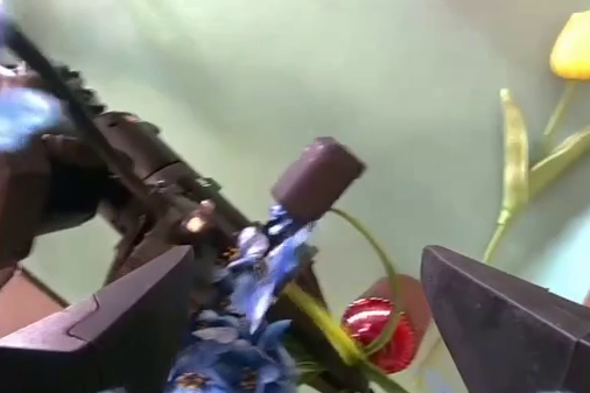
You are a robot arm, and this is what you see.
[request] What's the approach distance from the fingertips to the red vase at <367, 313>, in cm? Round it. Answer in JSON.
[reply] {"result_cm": 14}
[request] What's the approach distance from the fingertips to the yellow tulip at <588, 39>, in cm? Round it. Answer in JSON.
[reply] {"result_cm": 19}
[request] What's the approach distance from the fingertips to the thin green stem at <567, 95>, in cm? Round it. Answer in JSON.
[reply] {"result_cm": 20}
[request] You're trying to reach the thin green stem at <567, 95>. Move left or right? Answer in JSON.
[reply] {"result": "right"}
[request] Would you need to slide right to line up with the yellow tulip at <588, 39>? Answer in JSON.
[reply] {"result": true}
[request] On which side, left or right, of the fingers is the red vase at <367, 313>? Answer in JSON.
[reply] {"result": "right"}
